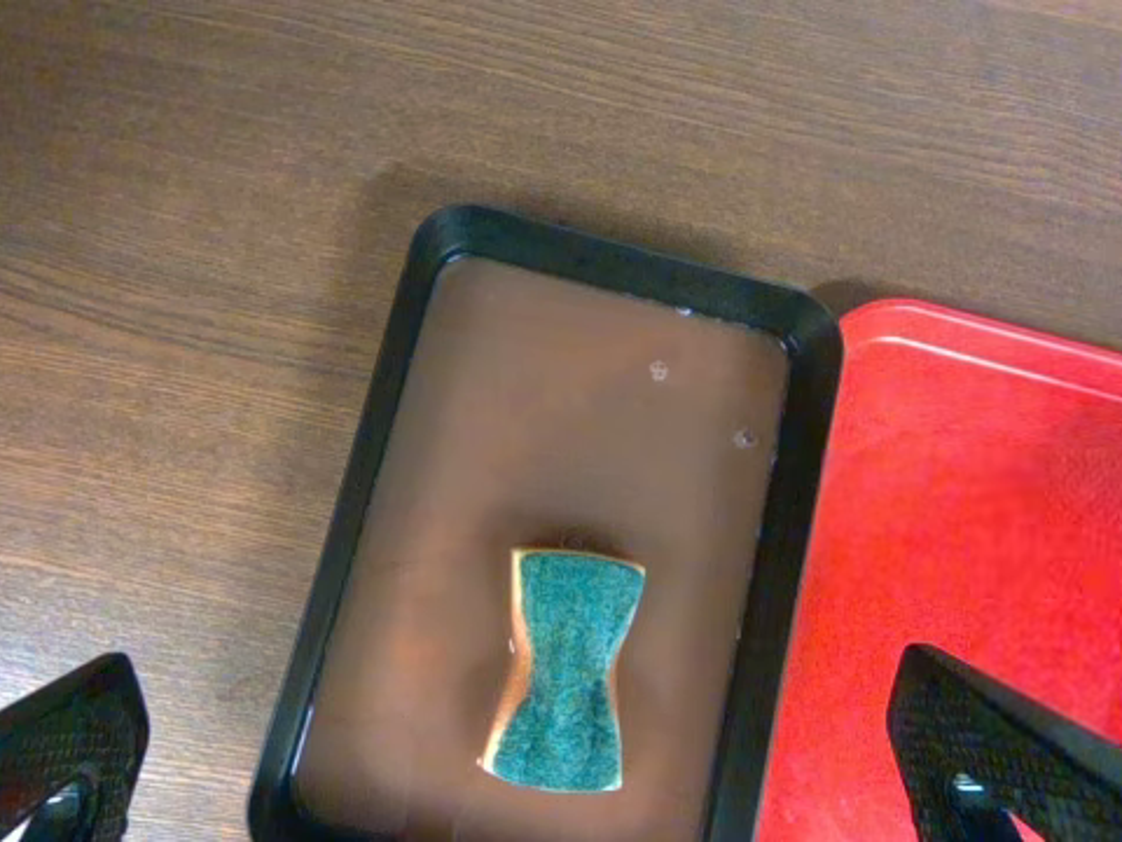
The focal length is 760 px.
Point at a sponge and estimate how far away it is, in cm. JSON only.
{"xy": [569, 667], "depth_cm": 29.8}
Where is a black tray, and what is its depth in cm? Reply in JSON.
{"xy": [361, 468], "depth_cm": 31.4}
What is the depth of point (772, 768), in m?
0.32
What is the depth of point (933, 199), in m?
0.38
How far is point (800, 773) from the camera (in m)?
0.32
